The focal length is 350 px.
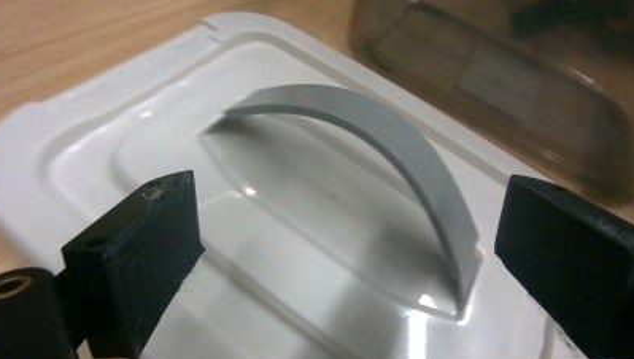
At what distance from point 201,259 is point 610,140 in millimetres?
263

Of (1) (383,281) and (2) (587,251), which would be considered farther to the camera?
(1) (383,281)

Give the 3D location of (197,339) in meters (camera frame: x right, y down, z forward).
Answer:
(-0.039, 0.053, 0.113)

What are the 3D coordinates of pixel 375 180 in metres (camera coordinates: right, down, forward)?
(0.028, 0.000, 0.167)

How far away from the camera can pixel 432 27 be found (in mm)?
263

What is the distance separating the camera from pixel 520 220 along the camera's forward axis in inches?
3.35

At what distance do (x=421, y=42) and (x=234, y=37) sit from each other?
13.3cm

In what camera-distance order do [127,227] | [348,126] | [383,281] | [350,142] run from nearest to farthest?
[127,227]
[348,126]
[383,281]
[350,142]

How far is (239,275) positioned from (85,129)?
94 mm

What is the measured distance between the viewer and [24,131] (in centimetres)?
14.0

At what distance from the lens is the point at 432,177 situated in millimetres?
119

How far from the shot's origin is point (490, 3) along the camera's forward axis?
0.29 m

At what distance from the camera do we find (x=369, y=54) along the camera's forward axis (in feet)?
0.74

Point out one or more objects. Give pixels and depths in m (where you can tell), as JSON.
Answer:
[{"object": "white lid", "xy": [73, 161], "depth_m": 0.139}, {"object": "clear brown-tinted container", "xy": [518, 83]}, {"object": "grey arched handle", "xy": [393, 138], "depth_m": 0.115}]

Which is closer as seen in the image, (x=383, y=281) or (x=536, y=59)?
(x=383, y=281)

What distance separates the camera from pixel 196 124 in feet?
0.54

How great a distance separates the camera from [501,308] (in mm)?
143
